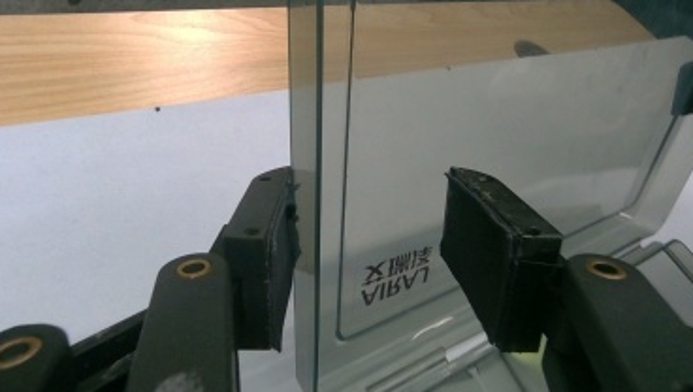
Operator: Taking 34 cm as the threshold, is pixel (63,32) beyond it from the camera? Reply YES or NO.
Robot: NO
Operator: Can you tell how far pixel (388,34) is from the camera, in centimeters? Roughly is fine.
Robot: 9 cm
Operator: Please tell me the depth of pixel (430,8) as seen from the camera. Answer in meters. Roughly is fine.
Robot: 0.09 m
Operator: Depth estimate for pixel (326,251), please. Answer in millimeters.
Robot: 97 mm
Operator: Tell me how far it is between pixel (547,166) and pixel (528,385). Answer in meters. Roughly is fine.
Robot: 0.09 m
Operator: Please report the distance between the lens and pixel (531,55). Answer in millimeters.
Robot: 118 mm
